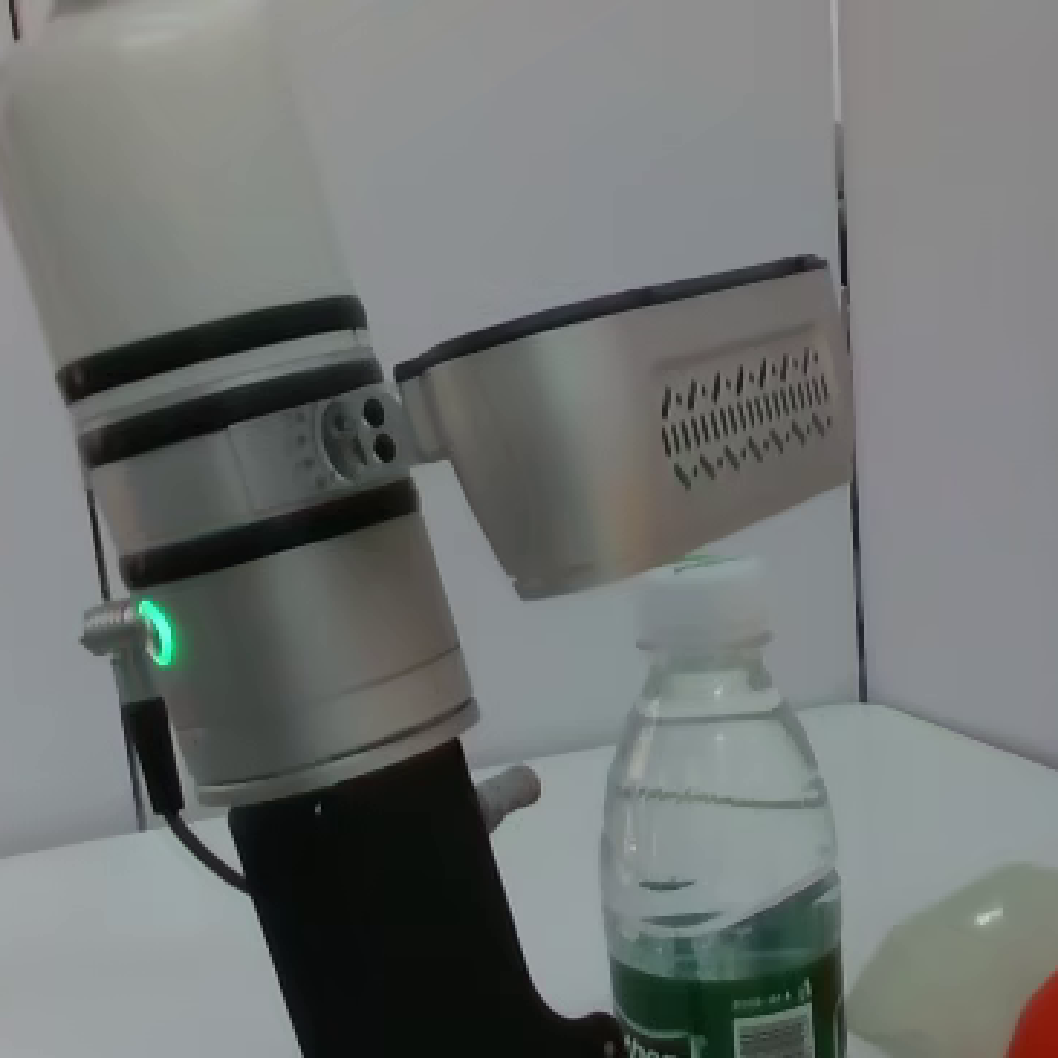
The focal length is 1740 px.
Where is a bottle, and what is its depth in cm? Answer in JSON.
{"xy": [721, 851], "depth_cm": 41.5}
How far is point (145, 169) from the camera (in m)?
0.271
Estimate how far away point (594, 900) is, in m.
0.707
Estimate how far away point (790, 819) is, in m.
0.420
